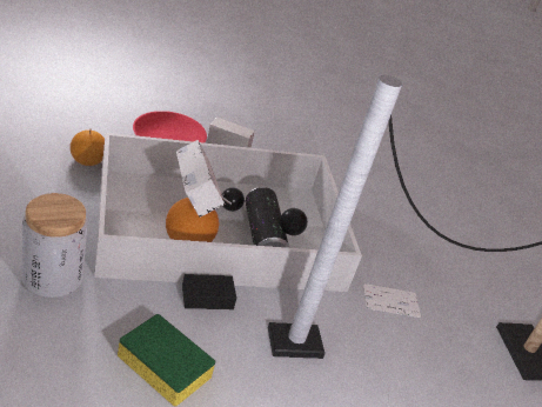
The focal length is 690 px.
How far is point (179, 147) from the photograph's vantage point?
3.812ft

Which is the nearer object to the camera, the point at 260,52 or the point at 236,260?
the point at 236,260

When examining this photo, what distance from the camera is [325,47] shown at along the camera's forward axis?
1.793 metres

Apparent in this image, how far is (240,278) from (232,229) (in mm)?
124

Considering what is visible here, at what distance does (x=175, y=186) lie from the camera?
1.179 metres

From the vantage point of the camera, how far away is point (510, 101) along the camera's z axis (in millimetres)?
1783

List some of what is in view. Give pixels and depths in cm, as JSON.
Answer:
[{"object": "card", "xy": [392, 300], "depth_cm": 107.7}, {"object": "jar", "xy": [53, 245], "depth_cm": 86.6}, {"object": "ball", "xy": [233, 199], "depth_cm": 113.3}, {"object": "bowl", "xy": [169, 126], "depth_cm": 131.3}]

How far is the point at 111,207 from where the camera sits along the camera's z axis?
43.19 inches

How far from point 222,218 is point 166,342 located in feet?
1.028

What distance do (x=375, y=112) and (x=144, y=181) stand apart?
549mm

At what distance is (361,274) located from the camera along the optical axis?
1.111 meters

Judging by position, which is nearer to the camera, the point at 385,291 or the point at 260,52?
the point at 385,291

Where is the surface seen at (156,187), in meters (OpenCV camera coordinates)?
(-0.192, -0.027, 1.164)

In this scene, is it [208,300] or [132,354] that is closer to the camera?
[132,354]

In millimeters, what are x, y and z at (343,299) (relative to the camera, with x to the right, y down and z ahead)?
(110, 145, 1056)

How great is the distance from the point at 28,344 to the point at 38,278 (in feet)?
0.285

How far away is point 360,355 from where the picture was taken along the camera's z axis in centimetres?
97.2

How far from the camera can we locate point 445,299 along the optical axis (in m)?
1.109
